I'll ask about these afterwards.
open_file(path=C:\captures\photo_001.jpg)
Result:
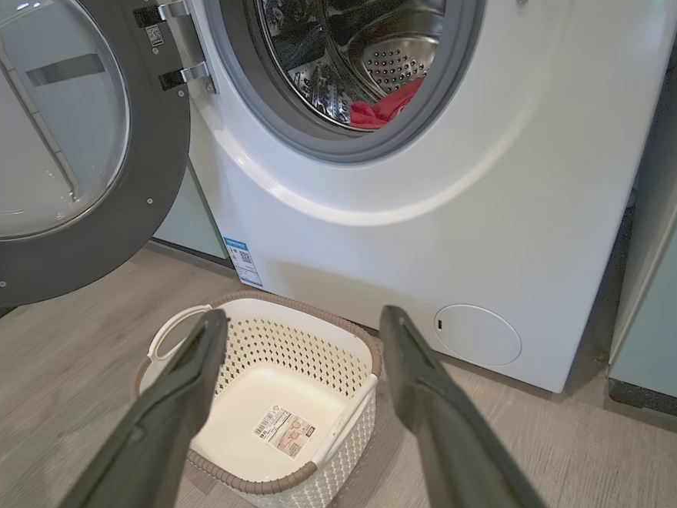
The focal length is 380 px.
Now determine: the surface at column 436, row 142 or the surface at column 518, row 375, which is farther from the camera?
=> Farther: the surface at column 518, row 375
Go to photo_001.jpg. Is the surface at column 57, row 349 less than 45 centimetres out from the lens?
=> No.
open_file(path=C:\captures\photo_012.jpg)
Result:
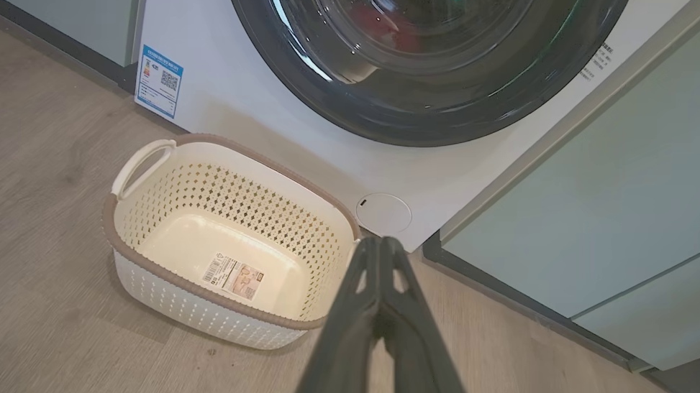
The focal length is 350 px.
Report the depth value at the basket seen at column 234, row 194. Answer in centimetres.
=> 58.9 centimetres or so.
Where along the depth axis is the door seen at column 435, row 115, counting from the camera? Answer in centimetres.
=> I'd say 49.9 centimetres.
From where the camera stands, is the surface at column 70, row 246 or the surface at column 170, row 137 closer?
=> Closer: the surface at column 70, row 246
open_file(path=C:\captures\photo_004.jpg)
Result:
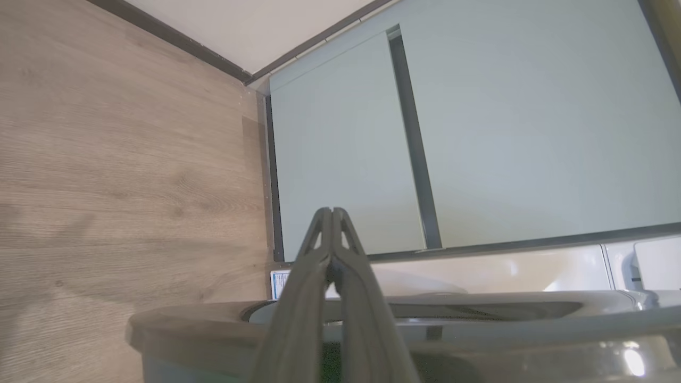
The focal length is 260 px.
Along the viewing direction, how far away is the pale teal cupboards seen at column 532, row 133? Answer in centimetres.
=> The camera is 42.4 centimetres from the pale teal cupboards seen at column 532, row 133.
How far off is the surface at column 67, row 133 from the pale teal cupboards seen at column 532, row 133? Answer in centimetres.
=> About 80.2 centimetres, straight-line.
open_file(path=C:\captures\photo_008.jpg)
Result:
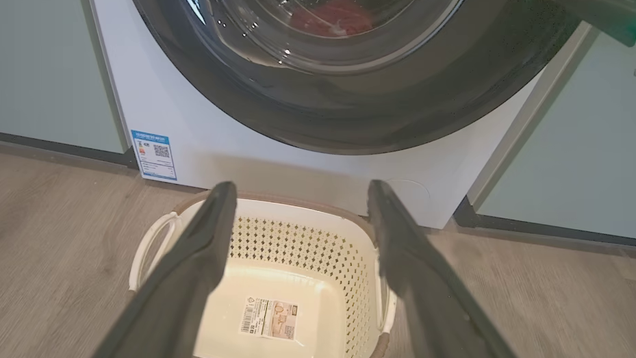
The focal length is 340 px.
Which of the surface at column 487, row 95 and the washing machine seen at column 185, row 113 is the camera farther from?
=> The washing machine seen at column 185, row 113 is more distant.
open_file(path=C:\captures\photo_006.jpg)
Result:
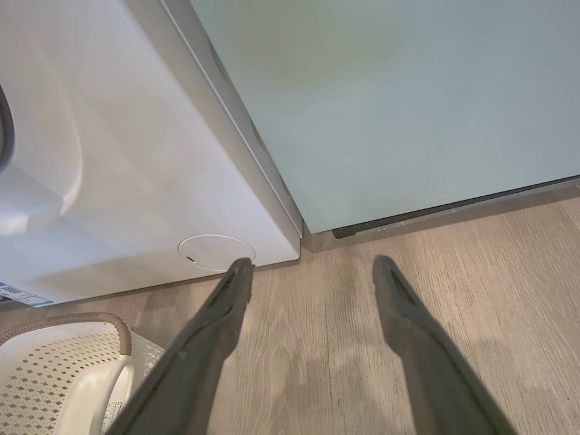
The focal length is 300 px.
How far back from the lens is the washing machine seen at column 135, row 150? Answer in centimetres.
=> It's roughly 28.3 centimetres from the lens.
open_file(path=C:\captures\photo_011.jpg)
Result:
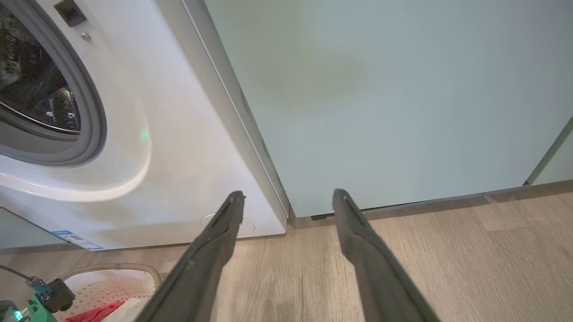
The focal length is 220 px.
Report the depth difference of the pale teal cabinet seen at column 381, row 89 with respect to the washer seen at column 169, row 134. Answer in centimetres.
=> I'd say -4.3 centimetres.
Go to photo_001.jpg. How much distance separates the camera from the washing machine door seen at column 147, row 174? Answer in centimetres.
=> That's 48.5 centimetres.
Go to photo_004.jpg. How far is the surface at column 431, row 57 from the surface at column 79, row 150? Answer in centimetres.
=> 69.2 centimetres or so.
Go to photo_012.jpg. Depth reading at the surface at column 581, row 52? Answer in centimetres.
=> The camera is 40.6 centimetres from the surface at column 581, row 52.
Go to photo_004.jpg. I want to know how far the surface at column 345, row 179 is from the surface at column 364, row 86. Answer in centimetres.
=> Somewhere around 22.0 centimetres.
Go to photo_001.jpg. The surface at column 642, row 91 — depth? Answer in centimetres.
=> About 27.8 centimetres.
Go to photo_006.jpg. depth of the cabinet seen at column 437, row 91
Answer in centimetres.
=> I'd estimate 23.9 centimetres.
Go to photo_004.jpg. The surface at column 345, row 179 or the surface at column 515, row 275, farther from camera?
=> The surface at column 345, row 179 sits farther back.
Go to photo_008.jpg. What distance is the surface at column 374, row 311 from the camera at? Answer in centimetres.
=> Roughly 42.8 centimetres.
